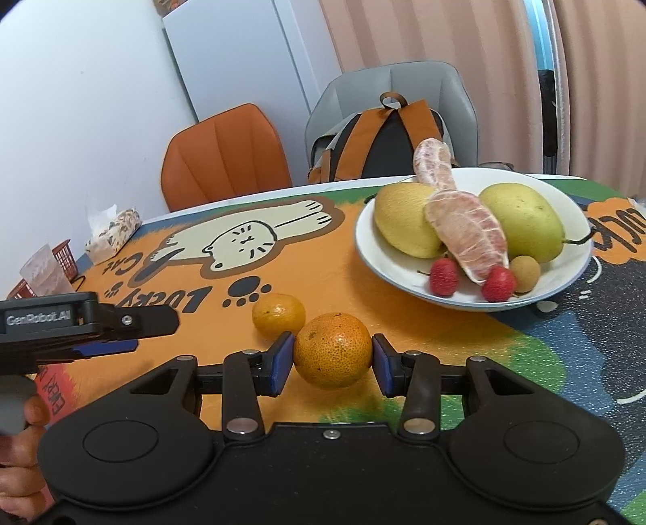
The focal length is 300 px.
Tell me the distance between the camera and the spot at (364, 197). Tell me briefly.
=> Roughly 15.5 inches.
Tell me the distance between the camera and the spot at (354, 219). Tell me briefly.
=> Roughly 13.9 inches.
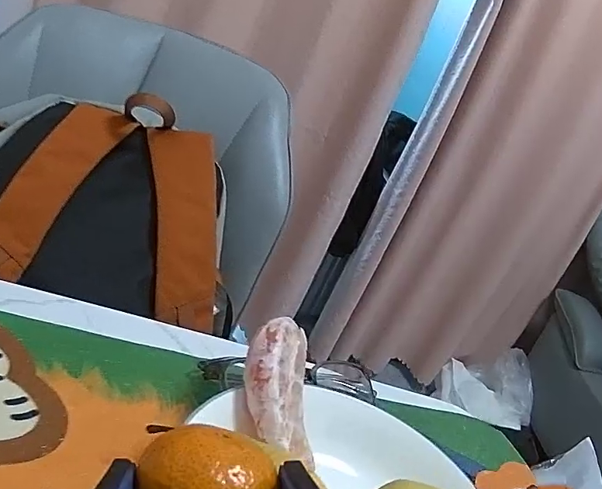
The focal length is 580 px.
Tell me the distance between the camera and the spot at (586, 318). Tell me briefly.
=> Roughly 72.7 inches.
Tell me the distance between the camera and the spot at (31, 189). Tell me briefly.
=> Roughly 22.2 inches.
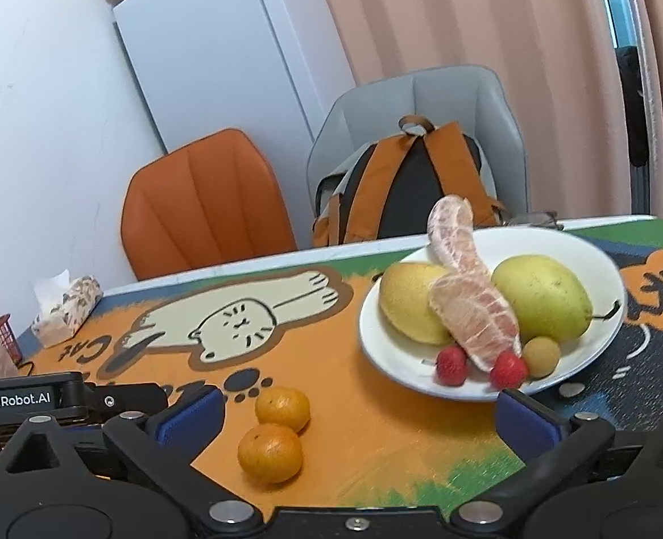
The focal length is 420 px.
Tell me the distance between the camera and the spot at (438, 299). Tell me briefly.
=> Roughly 11.2 inches.
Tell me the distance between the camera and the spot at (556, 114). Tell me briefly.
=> Roughly 49.6 inches.
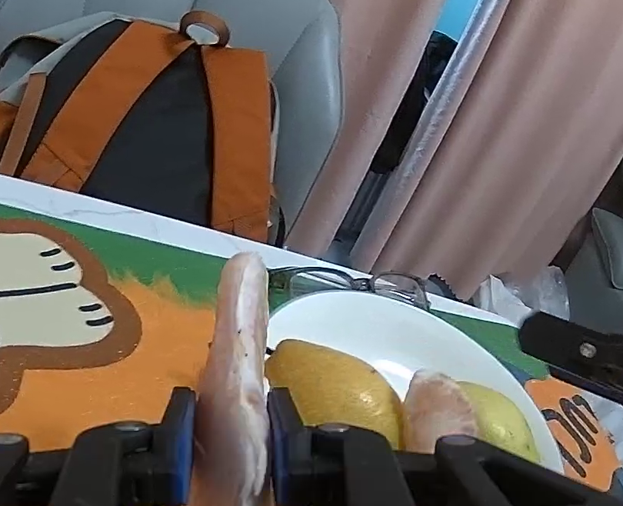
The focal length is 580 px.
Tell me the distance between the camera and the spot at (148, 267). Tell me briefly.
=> Roughly 14.3 inches.
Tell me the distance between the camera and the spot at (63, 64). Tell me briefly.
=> Roughly 23.3 inches.
